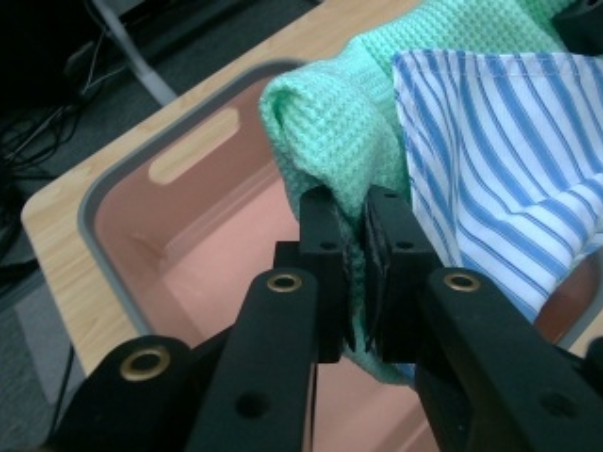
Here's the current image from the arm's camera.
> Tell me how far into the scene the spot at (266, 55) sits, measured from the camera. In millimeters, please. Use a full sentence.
From the lens, the spot at (266, 55) is about 469 millimeters away.
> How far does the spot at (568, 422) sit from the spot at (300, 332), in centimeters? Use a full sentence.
Measured point to point, the spot at (300, 332) and the spot at (568, 422) are 3.6 centimeters apart.
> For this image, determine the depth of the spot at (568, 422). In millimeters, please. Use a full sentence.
The spot at (568, 422) has a depth from the camera of 45 millimeters.
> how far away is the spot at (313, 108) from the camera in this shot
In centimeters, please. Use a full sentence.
The camera is separated from the spot at (313, 108) by 10.2 centimeters.
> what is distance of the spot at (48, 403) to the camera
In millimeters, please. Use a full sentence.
From where the picture was taken, the spot at (48, 403) is about 1101 millimeters away.
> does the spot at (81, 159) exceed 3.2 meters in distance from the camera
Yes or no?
no
